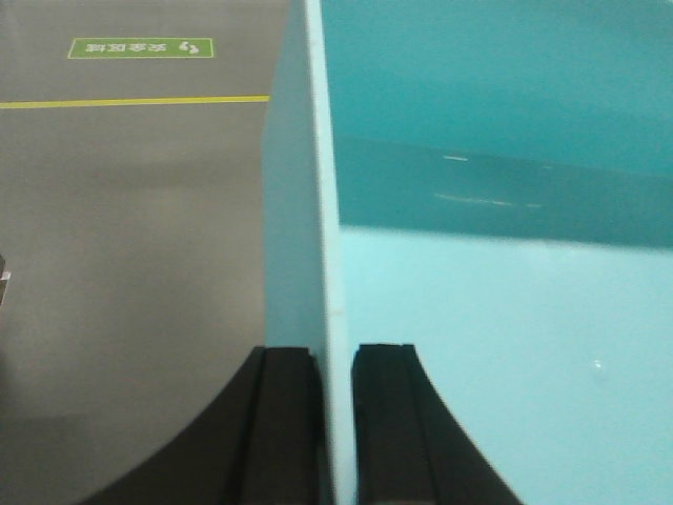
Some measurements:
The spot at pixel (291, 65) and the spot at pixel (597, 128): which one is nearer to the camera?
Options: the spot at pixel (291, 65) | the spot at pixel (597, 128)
the spot at pixel (291, 65)

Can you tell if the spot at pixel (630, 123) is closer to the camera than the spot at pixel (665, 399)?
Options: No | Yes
No

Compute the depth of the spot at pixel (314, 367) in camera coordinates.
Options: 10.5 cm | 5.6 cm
10.5 cm

